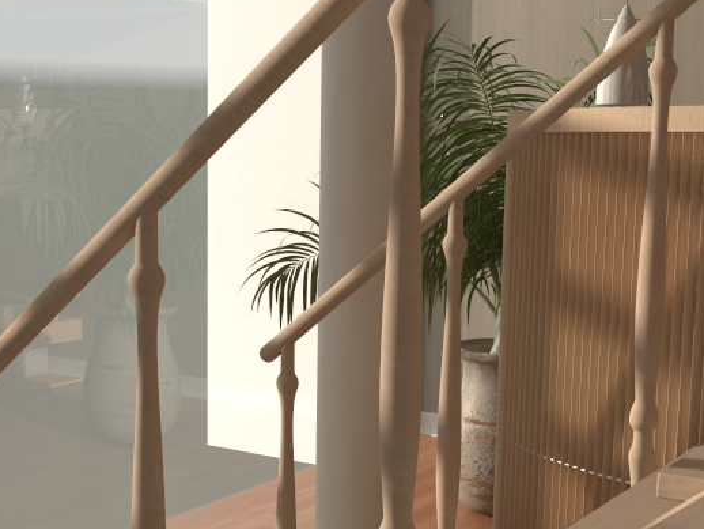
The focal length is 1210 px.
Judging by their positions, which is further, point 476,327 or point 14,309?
point 476,327

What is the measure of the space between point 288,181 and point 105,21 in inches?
52.2

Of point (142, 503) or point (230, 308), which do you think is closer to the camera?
point (142, 503)

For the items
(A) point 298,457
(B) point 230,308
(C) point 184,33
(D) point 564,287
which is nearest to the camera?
(D) point 564,287

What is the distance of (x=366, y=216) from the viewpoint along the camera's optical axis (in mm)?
2898

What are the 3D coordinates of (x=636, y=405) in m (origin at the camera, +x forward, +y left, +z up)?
(2.28, -0.54, -0.27)

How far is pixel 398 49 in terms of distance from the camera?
1.44 meters

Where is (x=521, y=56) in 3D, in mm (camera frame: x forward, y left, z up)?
(6253, -869, 1064)

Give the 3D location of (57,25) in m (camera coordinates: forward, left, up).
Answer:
(4.37, 1.05, 0.85)

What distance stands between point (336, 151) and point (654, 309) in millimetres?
961

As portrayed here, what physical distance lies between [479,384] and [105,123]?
73.1 inches

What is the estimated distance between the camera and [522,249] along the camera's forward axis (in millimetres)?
2798

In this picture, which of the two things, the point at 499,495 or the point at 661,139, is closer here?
the point at 661,139

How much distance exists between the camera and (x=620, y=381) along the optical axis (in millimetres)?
2522

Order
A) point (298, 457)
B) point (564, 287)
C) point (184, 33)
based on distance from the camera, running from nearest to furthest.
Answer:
1. point (564, 287)
2. point (184, 33)
3. point (298, 457)

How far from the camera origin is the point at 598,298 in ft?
8.41

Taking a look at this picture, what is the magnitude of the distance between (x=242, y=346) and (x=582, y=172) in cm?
303

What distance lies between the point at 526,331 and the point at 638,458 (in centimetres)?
56

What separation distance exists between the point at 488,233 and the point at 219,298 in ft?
3.96

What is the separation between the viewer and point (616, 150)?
252 cm

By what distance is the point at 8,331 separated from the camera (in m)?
1.84

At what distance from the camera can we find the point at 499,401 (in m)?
2.89

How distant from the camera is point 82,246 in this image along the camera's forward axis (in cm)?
453
